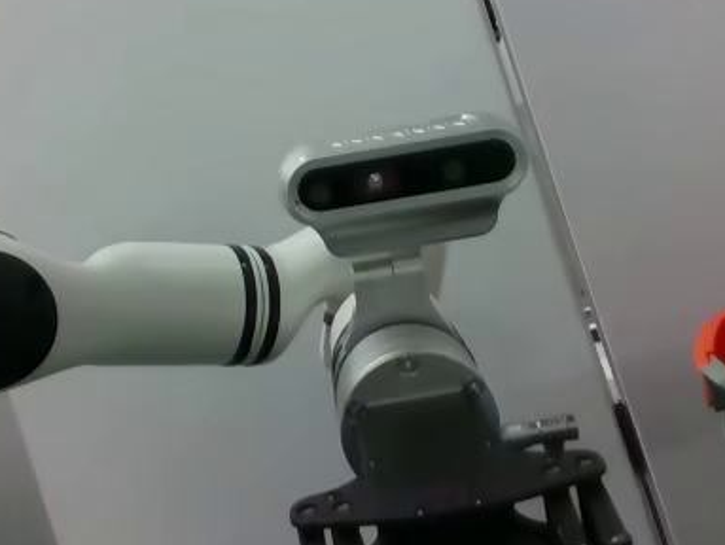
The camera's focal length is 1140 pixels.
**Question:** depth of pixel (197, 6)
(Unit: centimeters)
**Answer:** 72.6 centimeters or so.

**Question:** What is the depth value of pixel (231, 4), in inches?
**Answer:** The camera is 28.5 inches from pixel (231, 4).

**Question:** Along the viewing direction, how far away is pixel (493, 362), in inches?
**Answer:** The depth is 27.9 inches.

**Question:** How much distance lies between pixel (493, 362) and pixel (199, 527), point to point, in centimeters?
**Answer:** Looks like 21.1 centimeters.

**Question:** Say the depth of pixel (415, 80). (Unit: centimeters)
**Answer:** The depth is 71.1 centimeters.

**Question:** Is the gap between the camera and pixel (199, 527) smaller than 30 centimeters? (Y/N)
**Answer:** N.

